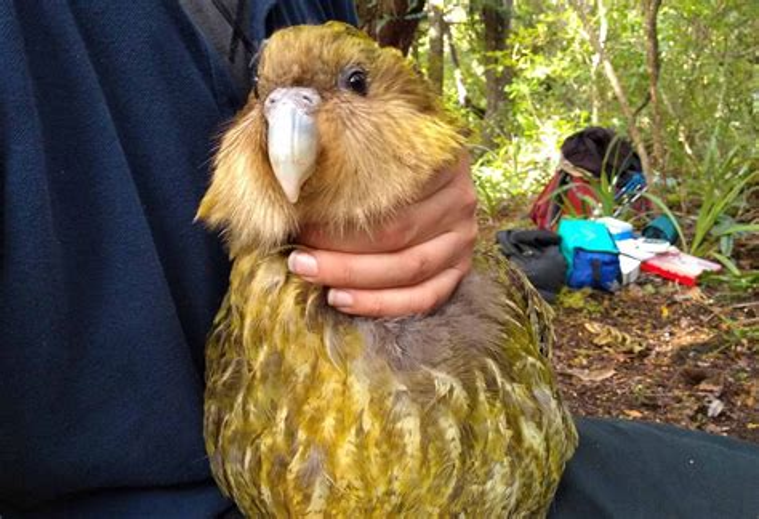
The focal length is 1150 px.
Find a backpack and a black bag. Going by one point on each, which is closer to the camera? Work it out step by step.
Backpack: pixel (586, 172), depth: about 400.6 cm
Black bag: pixel (537, 258), depth: about 326.3 cm
Comparison: 326.3 < 400.6
Closer: black bag
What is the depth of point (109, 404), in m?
1.32
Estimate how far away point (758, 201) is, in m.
3.70
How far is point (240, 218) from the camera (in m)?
1.27
